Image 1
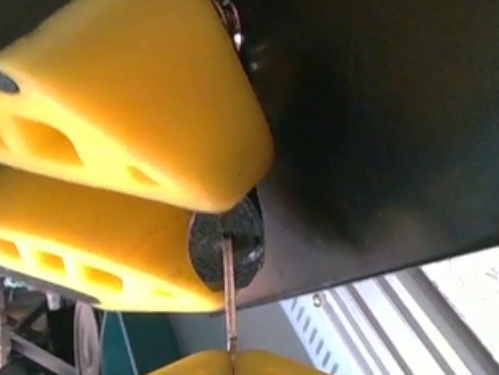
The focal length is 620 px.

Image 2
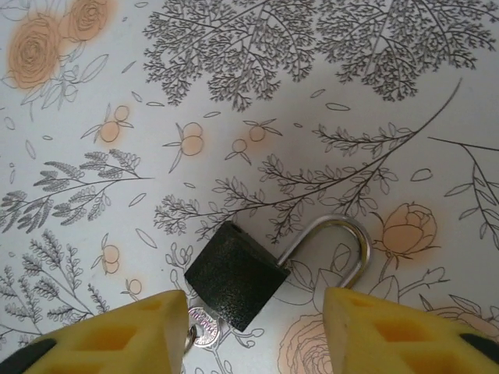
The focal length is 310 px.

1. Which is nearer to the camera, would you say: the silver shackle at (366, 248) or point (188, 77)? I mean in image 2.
silver shackle at (366, 248)
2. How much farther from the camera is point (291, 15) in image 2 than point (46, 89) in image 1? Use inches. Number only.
1.8
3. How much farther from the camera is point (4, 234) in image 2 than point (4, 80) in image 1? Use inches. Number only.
3.5
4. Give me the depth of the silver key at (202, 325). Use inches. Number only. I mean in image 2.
5.0
